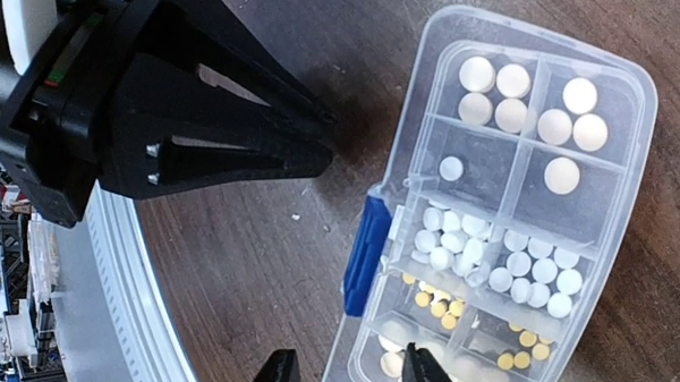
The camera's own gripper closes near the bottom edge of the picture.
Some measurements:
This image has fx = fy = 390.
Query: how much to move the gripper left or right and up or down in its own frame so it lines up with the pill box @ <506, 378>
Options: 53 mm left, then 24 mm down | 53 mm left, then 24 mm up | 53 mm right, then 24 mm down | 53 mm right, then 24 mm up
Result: 53 mm right, then 24 mm down
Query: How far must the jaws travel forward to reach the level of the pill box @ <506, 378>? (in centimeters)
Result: 0.7 cm
